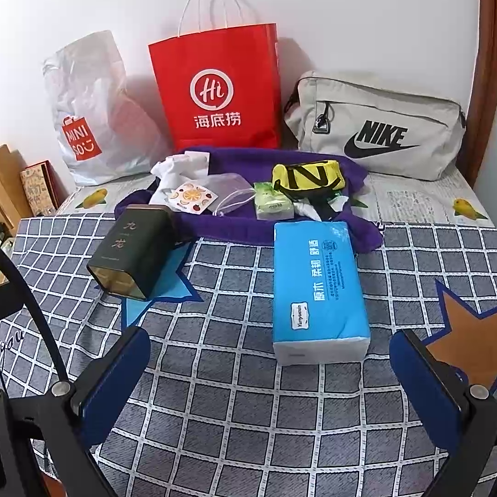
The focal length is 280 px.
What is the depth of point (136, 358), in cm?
9.1
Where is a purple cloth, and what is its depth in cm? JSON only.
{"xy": [237, 227], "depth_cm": 37.8}
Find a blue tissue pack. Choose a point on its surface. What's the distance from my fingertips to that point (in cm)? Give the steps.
Where the fingertips would meet: at (272, 326), depth ≈ 12.9 cm
Blue tissue pack: at (319, 313), depth ≈ 24.5 cm
Ahead = object depth − fingertip depth = 24.5 − 12.9 = 11.6 cm
Right of the fingertips ≈ 4.3 cm
Down from the fingertips ≈ 2.2 cm
Distance = √(ahead² + right² + down²) = √(11.6² + 4.3² + 2.2²) = 12.6 cm
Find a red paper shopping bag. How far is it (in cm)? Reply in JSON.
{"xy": [217, 79], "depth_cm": 44.7}
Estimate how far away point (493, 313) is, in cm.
27.6
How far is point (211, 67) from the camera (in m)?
0.43
